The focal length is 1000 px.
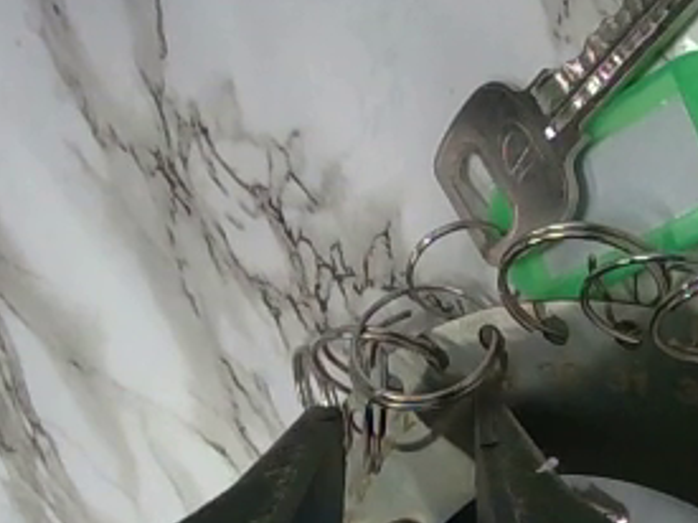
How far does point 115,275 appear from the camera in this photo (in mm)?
228

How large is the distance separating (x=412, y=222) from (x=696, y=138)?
52 mm

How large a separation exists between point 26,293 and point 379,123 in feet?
0.437

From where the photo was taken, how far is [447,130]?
0.152 m

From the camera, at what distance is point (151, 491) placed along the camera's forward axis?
242 mm

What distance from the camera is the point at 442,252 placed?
0.521ft

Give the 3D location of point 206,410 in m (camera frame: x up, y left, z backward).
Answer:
(-0.032, 0.030, -0.217)

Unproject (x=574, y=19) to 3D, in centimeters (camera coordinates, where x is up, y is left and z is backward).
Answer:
(3.3, -3.0, -13.2)

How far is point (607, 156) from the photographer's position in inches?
5.27

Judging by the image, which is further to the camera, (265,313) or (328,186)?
(265,313)

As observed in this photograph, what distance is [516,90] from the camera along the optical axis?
0.142m

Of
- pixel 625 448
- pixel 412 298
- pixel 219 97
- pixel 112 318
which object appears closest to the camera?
pixel 625 448

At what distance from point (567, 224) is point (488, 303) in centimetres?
2.2

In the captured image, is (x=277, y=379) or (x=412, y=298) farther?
(x=277, y=379)

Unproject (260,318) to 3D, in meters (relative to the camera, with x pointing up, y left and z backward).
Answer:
(-0.011, 0.017, -0.196)

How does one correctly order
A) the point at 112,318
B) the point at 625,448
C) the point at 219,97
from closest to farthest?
the point at 625,448 → the point at 219,97 → the point at 112,318

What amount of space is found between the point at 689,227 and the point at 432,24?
0.049 m

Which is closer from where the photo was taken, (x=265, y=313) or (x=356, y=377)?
(x=356, y=377)

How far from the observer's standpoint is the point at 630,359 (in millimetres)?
135

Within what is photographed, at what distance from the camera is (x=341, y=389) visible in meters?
0.183

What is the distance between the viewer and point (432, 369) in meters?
0.162

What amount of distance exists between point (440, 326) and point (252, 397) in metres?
0.057

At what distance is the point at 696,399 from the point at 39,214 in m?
0.168
